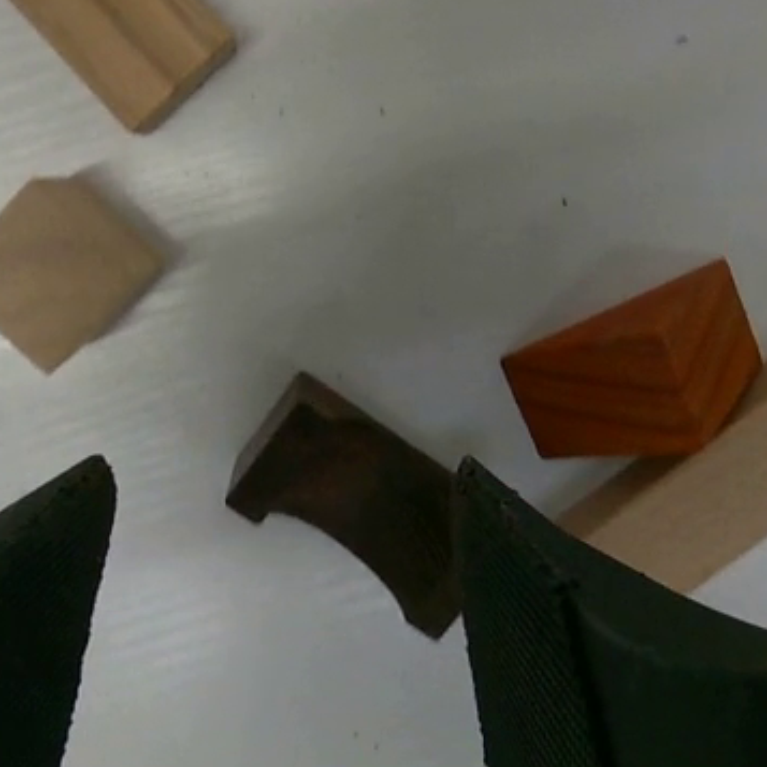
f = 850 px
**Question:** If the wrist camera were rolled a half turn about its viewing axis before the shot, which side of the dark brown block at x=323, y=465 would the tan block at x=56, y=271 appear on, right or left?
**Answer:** Right.

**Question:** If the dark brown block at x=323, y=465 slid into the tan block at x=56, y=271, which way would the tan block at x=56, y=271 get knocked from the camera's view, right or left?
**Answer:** Left.

